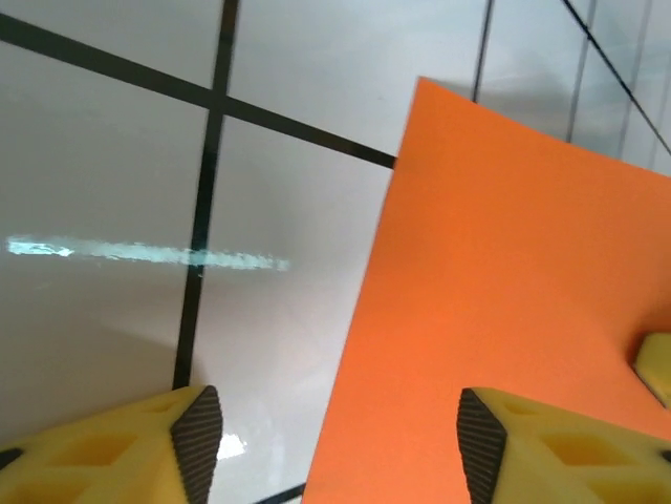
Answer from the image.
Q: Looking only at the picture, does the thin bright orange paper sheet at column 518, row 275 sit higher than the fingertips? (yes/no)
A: Yes
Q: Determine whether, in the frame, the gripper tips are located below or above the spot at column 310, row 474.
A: Above
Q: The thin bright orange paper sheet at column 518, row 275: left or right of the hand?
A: right
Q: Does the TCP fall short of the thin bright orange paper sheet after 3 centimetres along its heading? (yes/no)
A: Yes
